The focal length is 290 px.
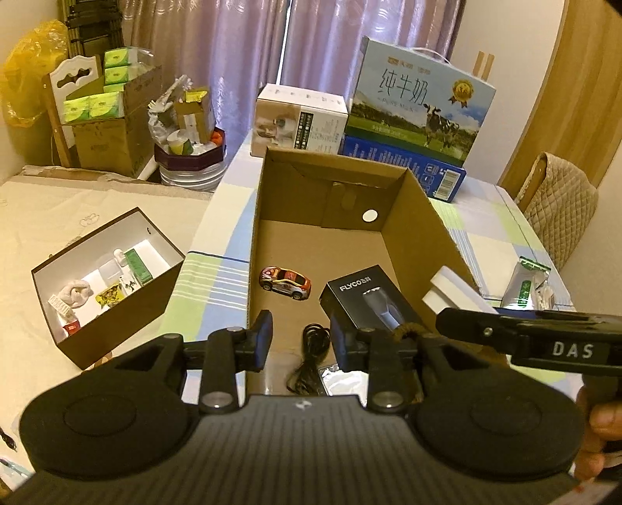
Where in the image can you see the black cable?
(310, 359)

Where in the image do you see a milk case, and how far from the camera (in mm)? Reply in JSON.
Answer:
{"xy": [418, 105], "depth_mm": 476}

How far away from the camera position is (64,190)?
826mm

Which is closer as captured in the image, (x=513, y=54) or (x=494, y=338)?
(x=494, y=338)

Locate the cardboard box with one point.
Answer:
[252, 249]

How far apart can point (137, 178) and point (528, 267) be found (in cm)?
128.3

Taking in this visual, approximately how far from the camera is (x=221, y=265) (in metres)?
0.381

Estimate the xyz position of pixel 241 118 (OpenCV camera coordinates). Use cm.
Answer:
(-35.6, -73.8, 154.2)

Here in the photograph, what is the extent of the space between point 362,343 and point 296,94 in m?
0.582

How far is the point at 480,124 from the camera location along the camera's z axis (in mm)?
476

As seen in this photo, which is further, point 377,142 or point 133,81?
point 133,81

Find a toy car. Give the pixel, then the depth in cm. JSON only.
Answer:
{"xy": [285, 282], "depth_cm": 35.1}

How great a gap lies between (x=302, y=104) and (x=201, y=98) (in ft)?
2.071

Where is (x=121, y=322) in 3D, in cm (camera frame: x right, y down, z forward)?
(-36.3, 15.3, 48.5)

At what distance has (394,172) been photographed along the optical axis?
1.310ft

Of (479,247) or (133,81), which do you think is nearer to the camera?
(479,247)

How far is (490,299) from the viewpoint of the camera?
418mm

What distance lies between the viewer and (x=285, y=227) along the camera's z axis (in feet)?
1.491

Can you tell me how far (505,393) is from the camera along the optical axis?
0.052m

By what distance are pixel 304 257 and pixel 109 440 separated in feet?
1.249

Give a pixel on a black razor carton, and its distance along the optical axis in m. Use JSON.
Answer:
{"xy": [364, 300], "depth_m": 0.320}

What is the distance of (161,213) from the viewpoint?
0.822m
